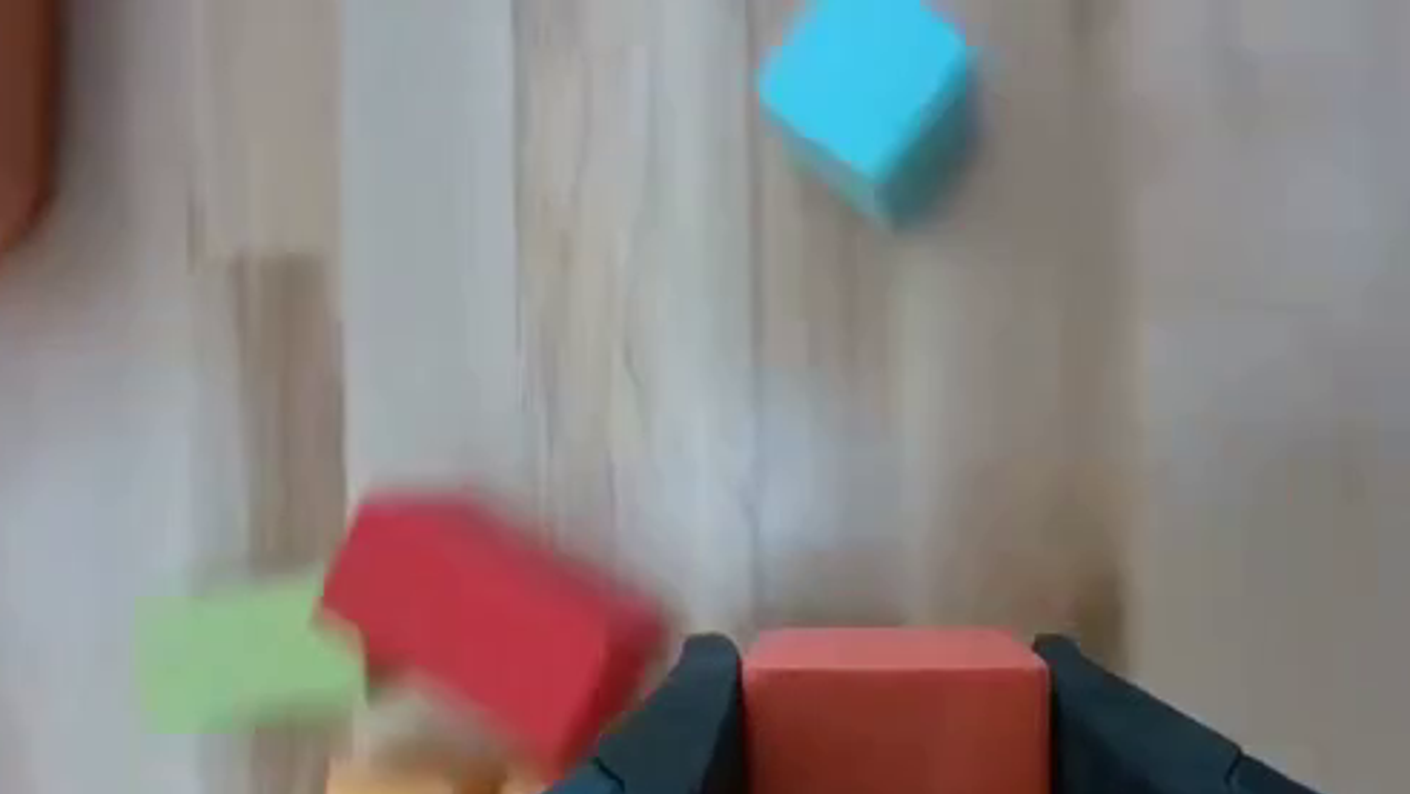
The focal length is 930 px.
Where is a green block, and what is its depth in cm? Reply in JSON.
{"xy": [242, 657], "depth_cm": 20.3}
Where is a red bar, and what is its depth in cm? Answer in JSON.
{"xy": [485, 609], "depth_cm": 18.1}
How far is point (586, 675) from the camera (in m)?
0.175
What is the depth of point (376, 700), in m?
0.209
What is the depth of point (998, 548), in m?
0.189
